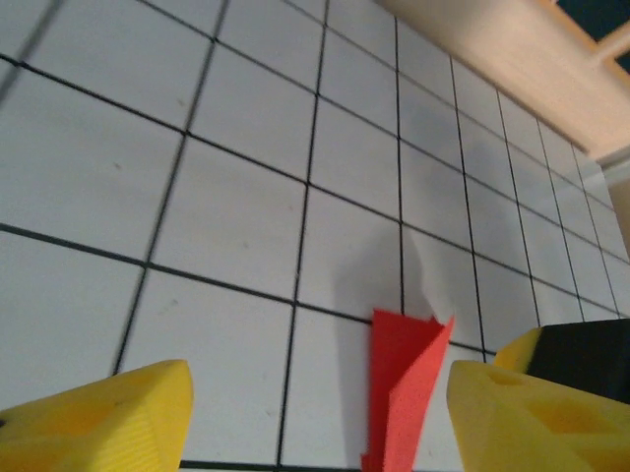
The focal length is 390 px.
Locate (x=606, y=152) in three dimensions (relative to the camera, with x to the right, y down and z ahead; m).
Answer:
(0.553, -0.161, 0.726)

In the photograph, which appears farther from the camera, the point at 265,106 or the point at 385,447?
the point at 265,106

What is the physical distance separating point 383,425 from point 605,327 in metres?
0.158

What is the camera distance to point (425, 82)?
47.4 centimetres

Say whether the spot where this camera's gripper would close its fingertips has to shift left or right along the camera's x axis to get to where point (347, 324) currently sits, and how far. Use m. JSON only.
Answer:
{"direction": "right", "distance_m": 0.024}

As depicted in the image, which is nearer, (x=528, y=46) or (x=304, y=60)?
(x=304, y=60)

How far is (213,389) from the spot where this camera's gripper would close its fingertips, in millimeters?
150

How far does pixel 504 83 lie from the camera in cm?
59.4

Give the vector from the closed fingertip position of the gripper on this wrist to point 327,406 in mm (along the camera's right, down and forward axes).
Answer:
(8, 77, 161)

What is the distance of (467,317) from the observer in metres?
0.361

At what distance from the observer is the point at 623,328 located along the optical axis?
0.532 feet

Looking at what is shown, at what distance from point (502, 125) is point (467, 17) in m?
0.152

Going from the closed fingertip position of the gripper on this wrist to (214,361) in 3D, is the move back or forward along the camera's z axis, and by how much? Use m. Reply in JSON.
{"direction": "forward", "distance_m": 0.133}

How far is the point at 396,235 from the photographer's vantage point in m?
0.348

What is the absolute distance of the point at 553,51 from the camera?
1.804 ft

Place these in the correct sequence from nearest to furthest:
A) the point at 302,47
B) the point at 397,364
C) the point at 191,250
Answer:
the point at 191,250
the point at 397,364
the point at 302,47

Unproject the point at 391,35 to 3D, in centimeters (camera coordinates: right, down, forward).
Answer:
(9.4, -24.5, 46.8)

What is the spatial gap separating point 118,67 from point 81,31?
0.103 feet

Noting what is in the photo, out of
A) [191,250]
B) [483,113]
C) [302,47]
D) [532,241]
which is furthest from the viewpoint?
[483,113]

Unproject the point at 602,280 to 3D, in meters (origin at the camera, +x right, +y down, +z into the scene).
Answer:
(0.409, 0.060, 0.543)

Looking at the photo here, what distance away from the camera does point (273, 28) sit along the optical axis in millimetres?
359

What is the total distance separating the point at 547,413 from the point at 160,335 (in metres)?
0.196

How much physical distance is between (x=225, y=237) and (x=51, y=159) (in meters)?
0.108

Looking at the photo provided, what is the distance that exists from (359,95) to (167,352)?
30.1 cm

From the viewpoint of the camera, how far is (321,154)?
0.335 meters

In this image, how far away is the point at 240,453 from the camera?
0.712 feet

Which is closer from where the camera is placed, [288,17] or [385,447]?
[385,447]
